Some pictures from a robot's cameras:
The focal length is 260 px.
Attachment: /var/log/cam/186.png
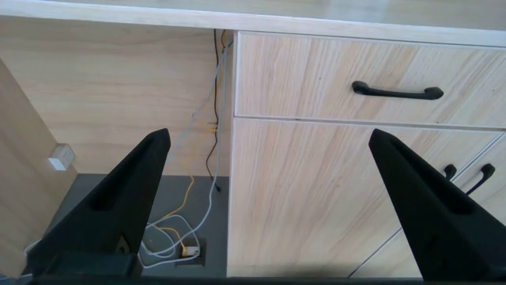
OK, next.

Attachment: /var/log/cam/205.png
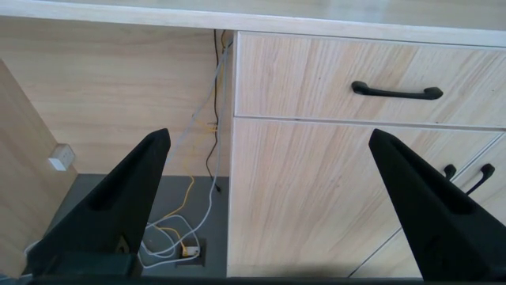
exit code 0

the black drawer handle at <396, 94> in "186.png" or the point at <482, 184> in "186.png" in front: The black drawer handle at <396, 94> in "186.png"
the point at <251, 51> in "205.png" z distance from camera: 308 mm
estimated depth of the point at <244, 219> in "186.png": 614 mm
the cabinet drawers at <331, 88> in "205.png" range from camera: 350 mm
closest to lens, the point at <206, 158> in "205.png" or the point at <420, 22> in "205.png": The point at <420, 22> in "205.png"
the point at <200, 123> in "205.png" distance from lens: 1042 mm
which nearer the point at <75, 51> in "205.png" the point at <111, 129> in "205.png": The point at <75, 51> in "205.png"
